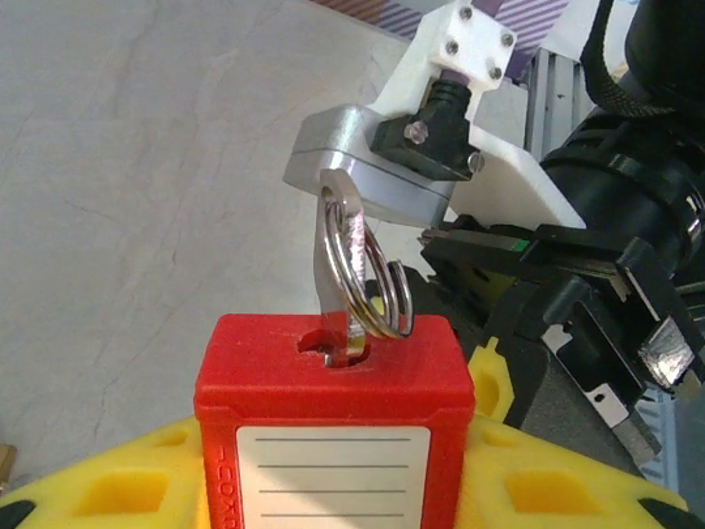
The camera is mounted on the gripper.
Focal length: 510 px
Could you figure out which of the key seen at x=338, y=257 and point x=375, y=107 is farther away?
Of the key seen at x=338, y=257 and point x=375, y=107, the camera is farther from point x=375, y=107.

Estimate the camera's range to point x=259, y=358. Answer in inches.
From the viewpoint of this photo, point x=259, y=358 is 2.8 in away.

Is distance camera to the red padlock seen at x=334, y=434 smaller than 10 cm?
yes

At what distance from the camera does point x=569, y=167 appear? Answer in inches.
In this image, the depth of point x=569, y=167 is roughly 7.2 in.

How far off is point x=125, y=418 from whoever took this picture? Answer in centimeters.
From the lens, point x=125, y=418 is about 29.5 cm away.

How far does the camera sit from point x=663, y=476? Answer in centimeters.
The range from the camera to point x=663, y=476 is 37.2 cm.

